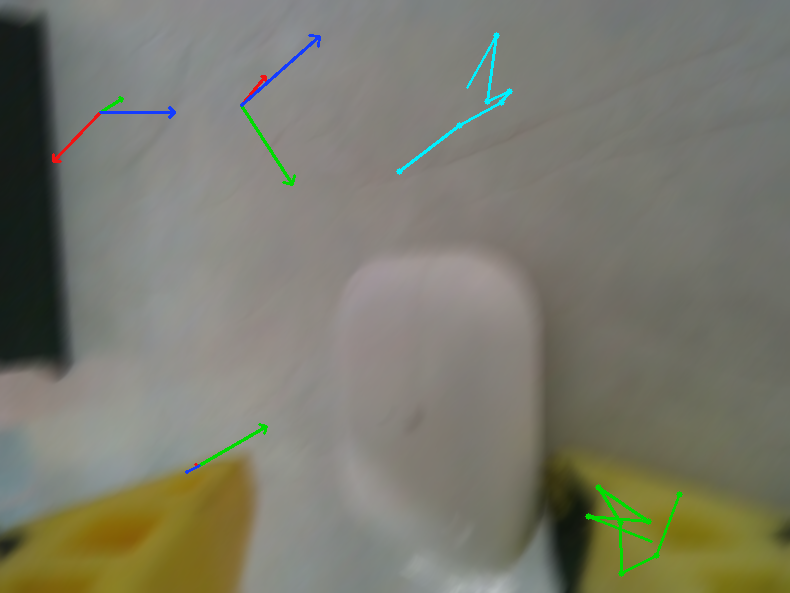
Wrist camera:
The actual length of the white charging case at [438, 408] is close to 60mm.
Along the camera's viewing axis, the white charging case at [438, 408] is 89mm out.
